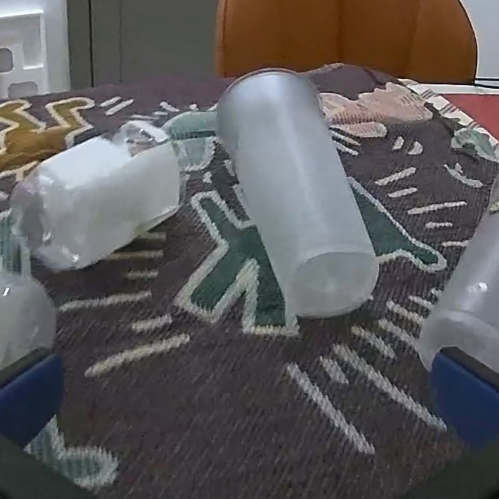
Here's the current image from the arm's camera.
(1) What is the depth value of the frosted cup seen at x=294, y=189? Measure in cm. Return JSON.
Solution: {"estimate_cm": 32.4}
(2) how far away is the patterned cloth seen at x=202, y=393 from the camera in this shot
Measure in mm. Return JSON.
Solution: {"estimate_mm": 270}
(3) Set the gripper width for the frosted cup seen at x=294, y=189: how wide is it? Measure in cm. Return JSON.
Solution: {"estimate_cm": 6.8}
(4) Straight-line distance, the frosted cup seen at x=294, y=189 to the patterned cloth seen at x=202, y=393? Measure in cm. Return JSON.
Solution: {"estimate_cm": 12.7}
